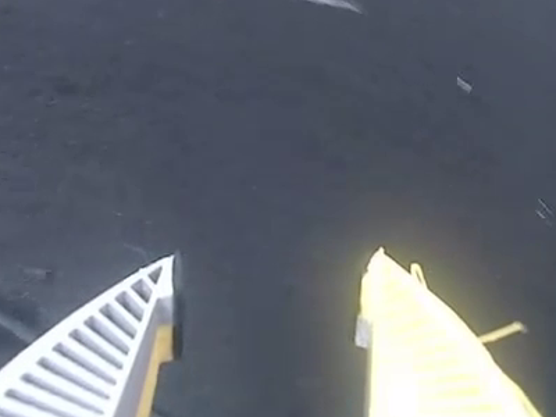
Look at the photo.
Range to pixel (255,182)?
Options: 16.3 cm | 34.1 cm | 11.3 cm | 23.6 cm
23.6 cm

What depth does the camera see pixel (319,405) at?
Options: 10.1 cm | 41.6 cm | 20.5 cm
20.5 cm

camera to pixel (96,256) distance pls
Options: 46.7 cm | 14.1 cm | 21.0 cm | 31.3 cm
21.0 cm

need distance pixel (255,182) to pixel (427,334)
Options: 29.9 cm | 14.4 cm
14.4 cm

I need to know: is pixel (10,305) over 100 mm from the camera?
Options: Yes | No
Yes

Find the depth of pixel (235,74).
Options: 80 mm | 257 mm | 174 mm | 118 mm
257 mm

